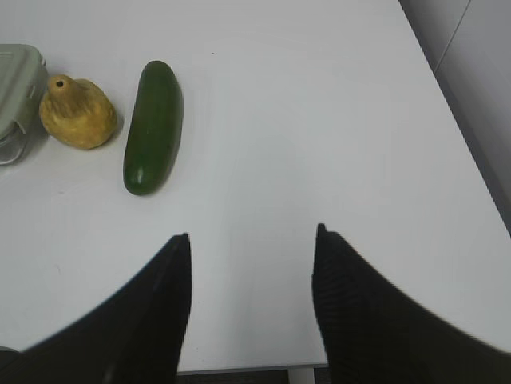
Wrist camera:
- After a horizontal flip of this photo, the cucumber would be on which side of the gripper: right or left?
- right
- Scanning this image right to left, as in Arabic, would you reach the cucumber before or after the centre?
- after
